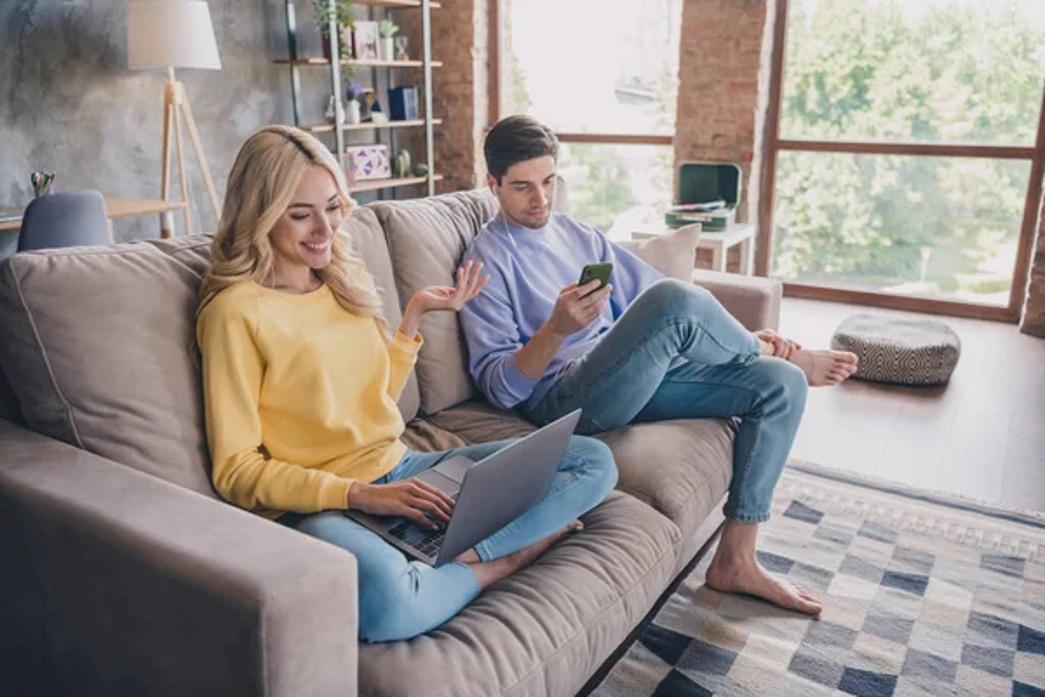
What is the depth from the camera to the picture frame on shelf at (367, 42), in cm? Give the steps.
Edges: (365, 20), (366, 59)
Real size parallel to the image plane ≈ 23.3 cm
Size in pixels = sqrt((366 - 365)^2 + (59 - 20)^2) = 39 px
Focal length ≈ 850 px
Depth = focal length * real size / size in pixels = 850 * 23.3 / 39 = 507.8 cm
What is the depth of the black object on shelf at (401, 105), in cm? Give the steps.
Edges: (403, 85), (403, 120)
Real size parallel to the image plane ≈ 22.0 cm
Size in pixels = 120 - 85 = 35 px
Depth = focal length * real size / size in pixels = 850 * 22.0 / 35 = 534.3 cm
